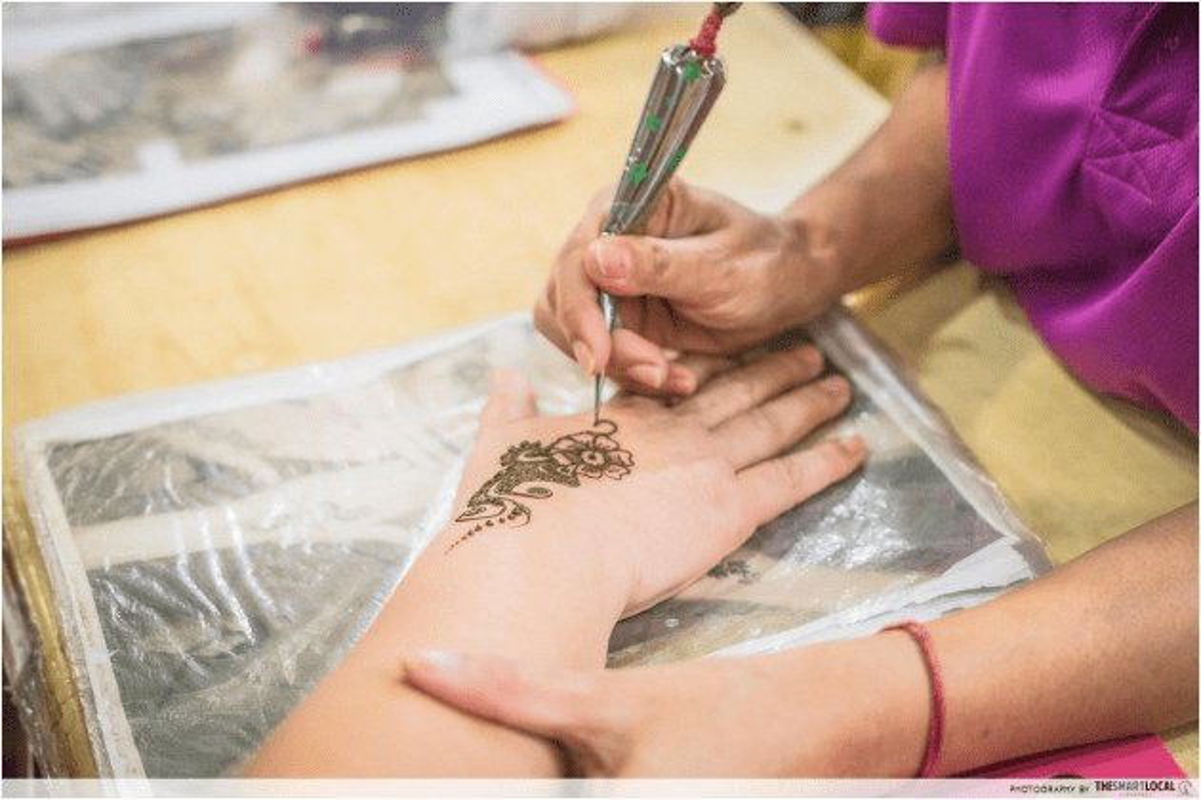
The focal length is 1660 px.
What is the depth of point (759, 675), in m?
0.58
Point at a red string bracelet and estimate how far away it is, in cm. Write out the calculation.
Position in the image: (935, 694)
Endpoints: (919, 623), (933, 774)
Apparent size = √((933 − 919)² + (774 − 623)²) = 152 px
Actual size ≈ 5.5 cm
Distance from the camera = focal length × actual size / apparent size = 1660 × 5.5 / 152 = 60.1 cm
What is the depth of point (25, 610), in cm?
71.4
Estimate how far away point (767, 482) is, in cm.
73.2
